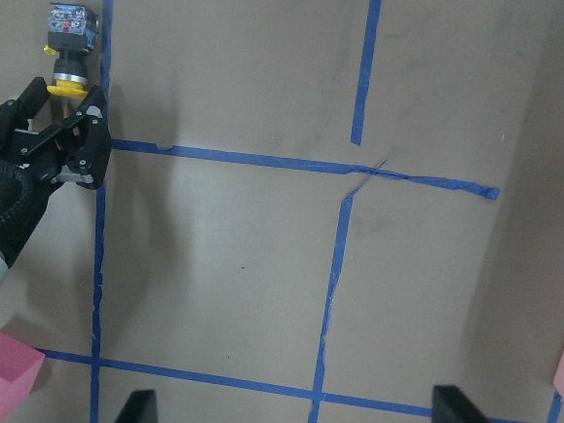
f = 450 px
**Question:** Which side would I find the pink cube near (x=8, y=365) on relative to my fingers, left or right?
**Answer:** Left

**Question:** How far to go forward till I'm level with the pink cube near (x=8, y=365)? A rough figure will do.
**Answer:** 11 inches

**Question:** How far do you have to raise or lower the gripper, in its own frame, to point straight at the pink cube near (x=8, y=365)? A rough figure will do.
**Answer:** Down 4 inches

